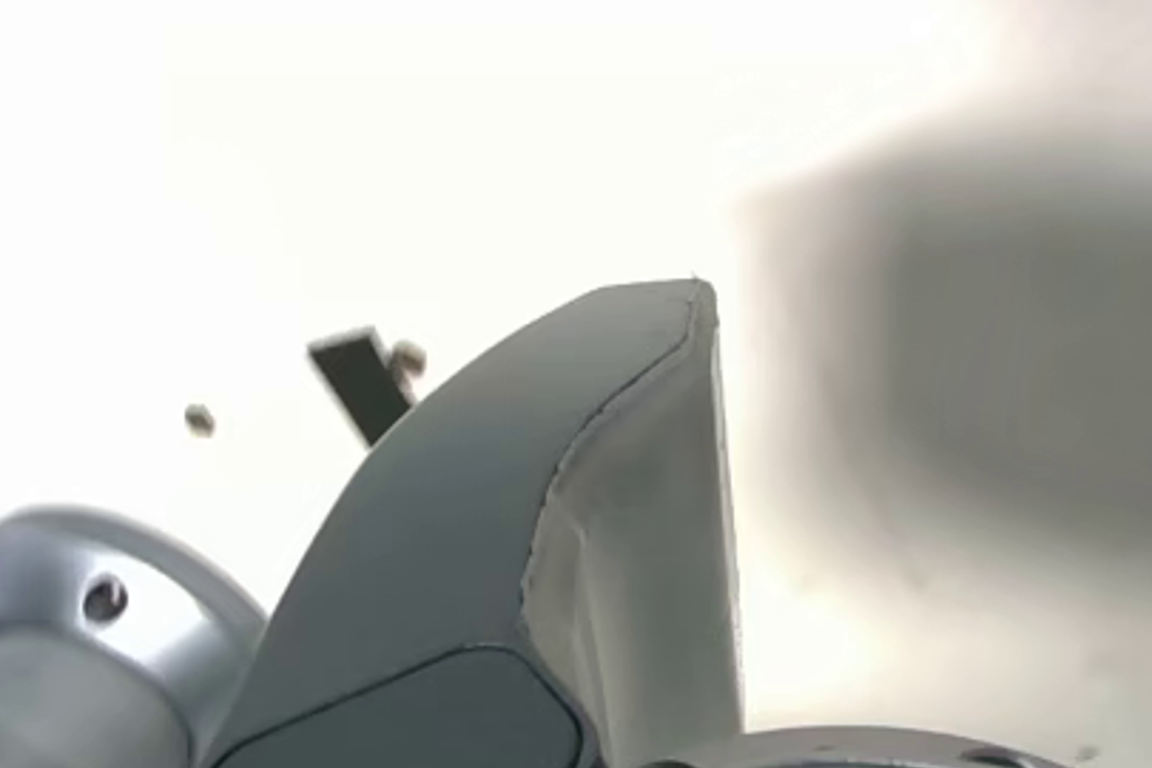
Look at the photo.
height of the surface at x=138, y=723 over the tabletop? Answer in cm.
3.3
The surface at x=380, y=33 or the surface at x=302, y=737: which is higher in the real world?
surface at x=302, y=737
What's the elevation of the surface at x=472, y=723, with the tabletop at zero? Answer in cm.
14.6
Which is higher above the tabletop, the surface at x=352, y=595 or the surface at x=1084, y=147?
surface at x=352, y=595
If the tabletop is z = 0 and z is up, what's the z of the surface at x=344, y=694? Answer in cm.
14.5
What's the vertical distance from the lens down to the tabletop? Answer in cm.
18.8
